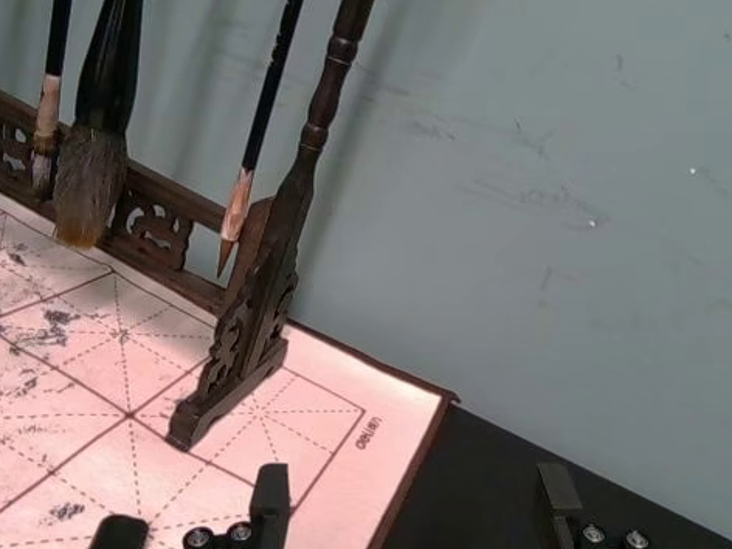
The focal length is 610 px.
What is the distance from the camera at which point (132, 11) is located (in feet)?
0.943

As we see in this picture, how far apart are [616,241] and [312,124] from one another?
0.216m

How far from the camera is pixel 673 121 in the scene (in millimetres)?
356

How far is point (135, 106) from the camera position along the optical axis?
1.483 feet

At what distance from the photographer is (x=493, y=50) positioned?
1.219 ft

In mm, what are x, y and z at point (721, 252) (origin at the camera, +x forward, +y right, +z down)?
(372, 221, -14)

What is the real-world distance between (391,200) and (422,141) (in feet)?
0.149

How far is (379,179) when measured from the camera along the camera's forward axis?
1.374ft

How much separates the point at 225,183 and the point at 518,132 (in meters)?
0.211

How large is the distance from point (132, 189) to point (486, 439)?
265 mm

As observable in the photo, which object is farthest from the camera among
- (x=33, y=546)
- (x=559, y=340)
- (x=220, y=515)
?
(x=559, y=340)

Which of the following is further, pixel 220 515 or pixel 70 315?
pixel 70 315

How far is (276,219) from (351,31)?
0.309 ft

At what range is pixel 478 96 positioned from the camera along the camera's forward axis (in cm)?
38.3

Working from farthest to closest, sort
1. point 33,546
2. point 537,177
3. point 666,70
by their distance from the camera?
point 537,177 → point 666,70 → point 33,546

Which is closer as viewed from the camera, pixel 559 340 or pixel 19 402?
pixel 19 402

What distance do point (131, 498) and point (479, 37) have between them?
1.041 ft

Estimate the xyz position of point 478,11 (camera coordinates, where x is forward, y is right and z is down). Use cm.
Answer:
(36.8, 6.8, -15.8)

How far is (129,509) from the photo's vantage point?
273mm

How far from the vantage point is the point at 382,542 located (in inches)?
11.73

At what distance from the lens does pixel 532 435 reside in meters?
0.449

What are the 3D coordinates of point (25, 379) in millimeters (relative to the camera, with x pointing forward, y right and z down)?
(318, -176, 54)

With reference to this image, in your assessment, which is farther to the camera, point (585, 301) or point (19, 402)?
point (585, 301)
